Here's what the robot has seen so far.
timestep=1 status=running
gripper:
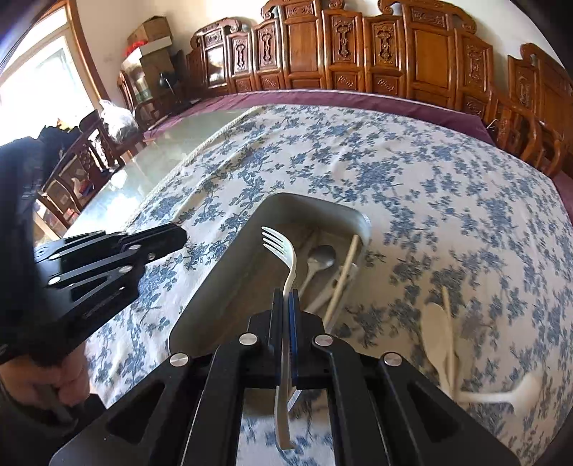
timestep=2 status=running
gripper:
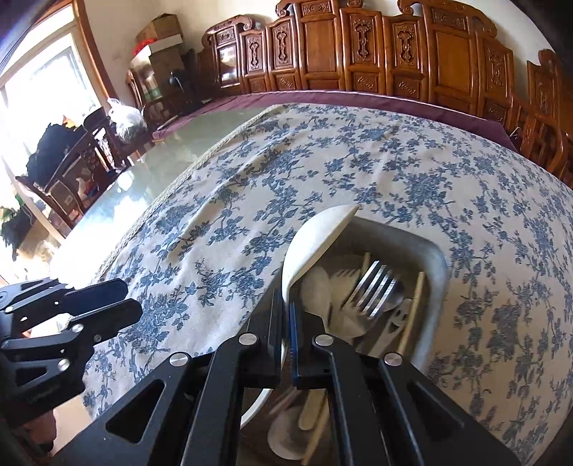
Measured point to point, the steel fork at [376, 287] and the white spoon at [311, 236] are 78 mm apart.
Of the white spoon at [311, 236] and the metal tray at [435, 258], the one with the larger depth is the metal tray.
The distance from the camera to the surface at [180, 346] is 190 mm.
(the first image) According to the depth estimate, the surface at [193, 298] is 186 mm from the camera.
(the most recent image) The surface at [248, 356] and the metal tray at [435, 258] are 155 mm apart.
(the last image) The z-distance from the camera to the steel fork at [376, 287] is 162 mm.
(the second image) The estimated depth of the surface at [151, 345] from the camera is 193 mm.
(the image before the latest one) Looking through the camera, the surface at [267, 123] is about 512 mm away.
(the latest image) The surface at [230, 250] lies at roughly 255 mm from the camera.
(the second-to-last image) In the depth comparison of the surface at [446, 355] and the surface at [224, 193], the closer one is the surface at [446, 355].
